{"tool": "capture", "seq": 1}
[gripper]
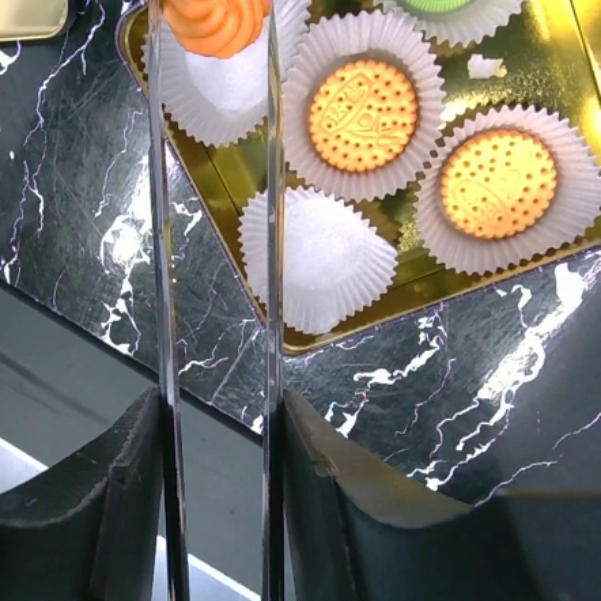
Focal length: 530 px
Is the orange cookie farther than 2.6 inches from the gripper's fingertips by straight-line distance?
Yep.
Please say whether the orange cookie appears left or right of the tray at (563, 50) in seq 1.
Left.
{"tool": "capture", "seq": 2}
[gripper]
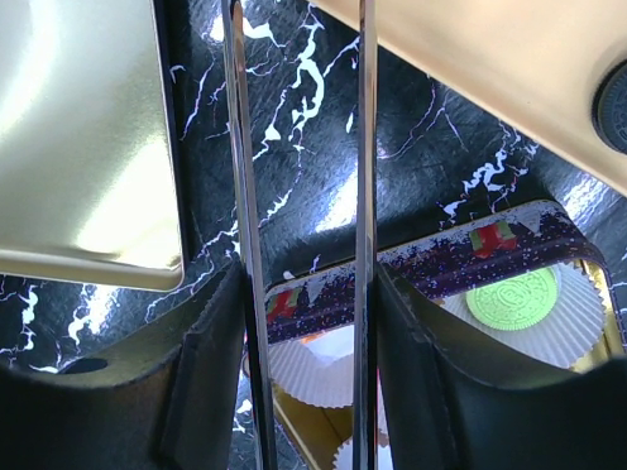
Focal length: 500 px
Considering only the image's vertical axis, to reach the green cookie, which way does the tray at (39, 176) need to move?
Down.
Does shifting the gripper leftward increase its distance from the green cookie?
Yep.
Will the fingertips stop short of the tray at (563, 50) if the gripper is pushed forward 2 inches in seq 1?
Yep.
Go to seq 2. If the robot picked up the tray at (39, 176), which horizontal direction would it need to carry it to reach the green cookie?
Right.
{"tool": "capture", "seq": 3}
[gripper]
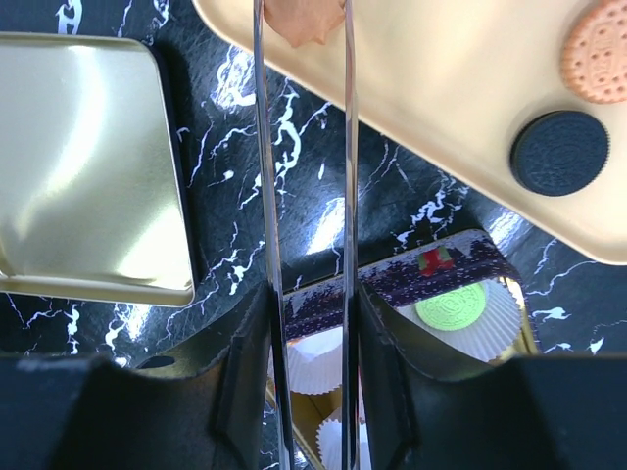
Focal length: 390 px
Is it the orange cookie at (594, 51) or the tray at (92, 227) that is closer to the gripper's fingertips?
The orange cookie.
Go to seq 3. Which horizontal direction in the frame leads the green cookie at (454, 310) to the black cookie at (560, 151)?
Right.
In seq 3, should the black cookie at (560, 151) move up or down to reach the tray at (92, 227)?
Down.
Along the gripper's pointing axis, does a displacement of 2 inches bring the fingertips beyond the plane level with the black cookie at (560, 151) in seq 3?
Nope.
